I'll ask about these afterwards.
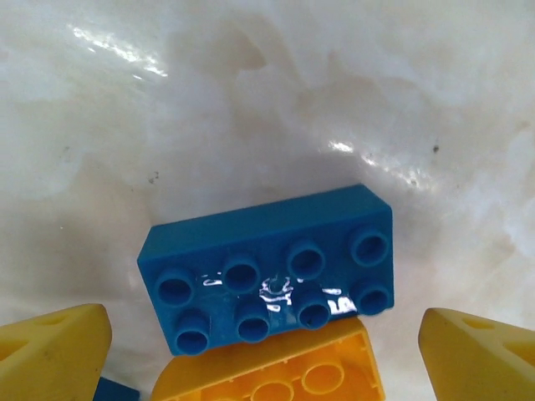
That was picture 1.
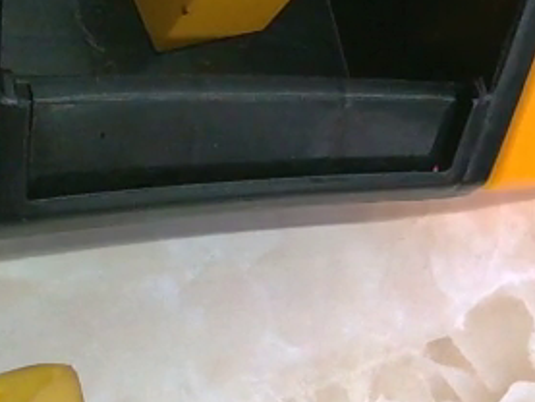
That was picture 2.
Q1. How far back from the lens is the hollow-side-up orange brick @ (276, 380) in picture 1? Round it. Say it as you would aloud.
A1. ten centimetres

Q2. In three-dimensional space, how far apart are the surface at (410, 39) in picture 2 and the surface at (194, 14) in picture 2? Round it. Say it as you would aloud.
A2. five centimetres

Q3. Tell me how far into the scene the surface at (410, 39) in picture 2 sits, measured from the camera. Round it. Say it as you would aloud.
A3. eighteen centimetres

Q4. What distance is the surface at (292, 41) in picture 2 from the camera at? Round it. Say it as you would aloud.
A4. twenty centimetres

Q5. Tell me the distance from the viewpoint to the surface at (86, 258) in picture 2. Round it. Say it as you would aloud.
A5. sixteen centimetres

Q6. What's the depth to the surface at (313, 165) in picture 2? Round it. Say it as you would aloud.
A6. sixteen centimetres

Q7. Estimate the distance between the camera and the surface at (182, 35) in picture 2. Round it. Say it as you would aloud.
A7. eighteen centimetres

